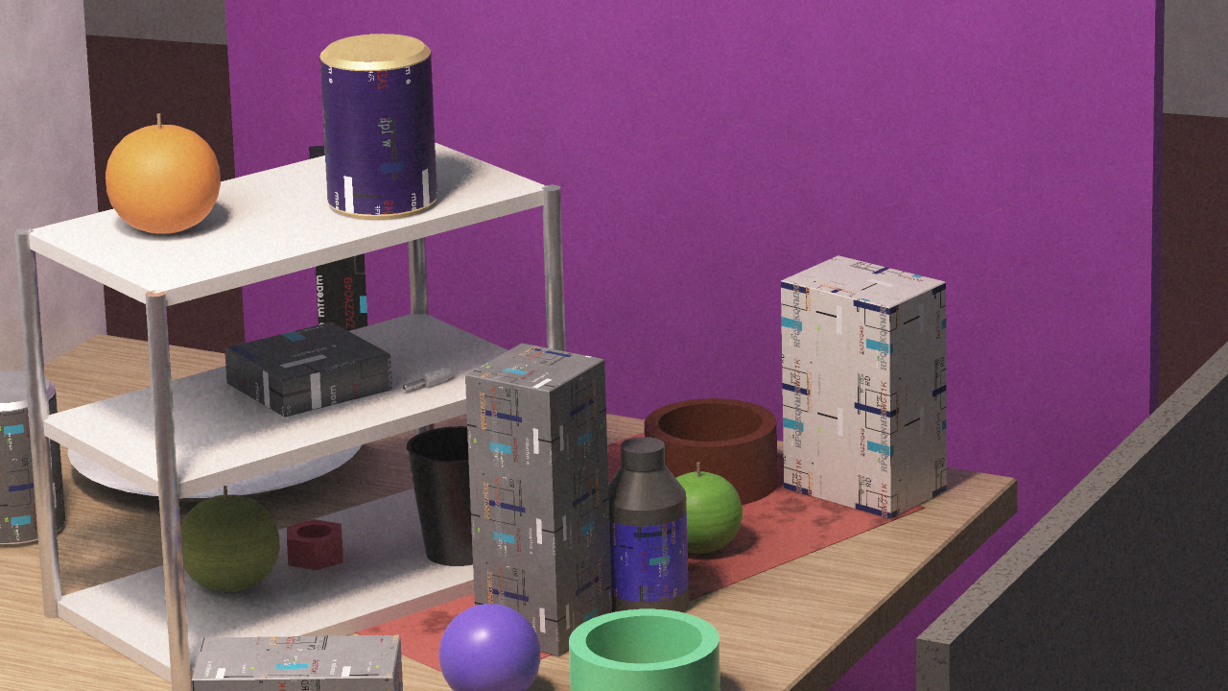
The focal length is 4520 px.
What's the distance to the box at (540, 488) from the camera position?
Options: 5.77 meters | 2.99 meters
2.99 meters
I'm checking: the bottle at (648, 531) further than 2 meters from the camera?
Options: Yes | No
Yes
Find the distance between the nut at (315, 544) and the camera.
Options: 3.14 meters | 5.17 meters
3.14 meters
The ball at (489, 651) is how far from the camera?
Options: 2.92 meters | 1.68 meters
2.92 meters
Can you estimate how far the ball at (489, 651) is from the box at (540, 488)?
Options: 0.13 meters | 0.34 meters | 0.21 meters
0.13 meters
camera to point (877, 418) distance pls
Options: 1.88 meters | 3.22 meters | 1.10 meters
3.22 meters
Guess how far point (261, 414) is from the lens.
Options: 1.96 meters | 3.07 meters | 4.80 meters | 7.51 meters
3.07 meters
